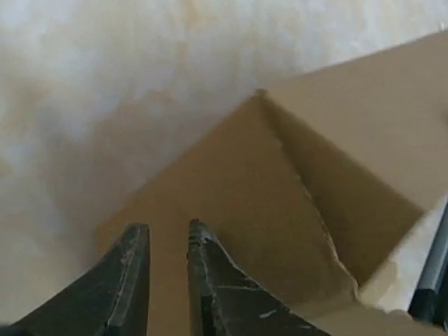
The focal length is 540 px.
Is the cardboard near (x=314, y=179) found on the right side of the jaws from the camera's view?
Yes
